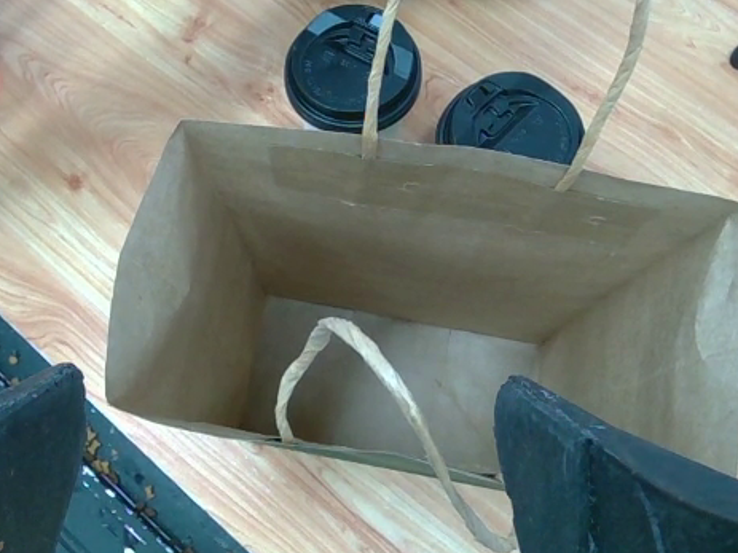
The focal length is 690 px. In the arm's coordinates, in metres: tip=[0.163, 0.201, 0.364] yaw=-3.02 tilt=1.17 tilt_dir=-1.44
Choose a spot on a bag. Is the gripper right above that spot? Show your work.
Bag: pixel (507, 263)
Going straight down, the gripper lands at: (328, 467)
Error right in the image ≈ 0.095 m
Error up in the image ≈ 0.089 m
Image right, in the arm's axes = (cos(yaw), sin(yaw)) = (cos(-3.02), sin(-3.02)) = (-0.993, -0.121)
Image up, in the arm's axes = (-sin(yaw), cos(yaw)) = (0.121, -0.993)
Move = error right · image right + error up · image up = 0.095 · (-0.993, -0.121) + 0.089 · (0.121, -0.993) = (-0.084, -0.100) m
Target = tip + move = (0.163, 0.201) + (-0.084, -0.100) = (0.079, 0.101) m
Distance to move = √((-0.084)² + (-0.100)²) = 0.131 m
Lined up (within 0.02 m)? 0.131 ≥ 0.02, so no
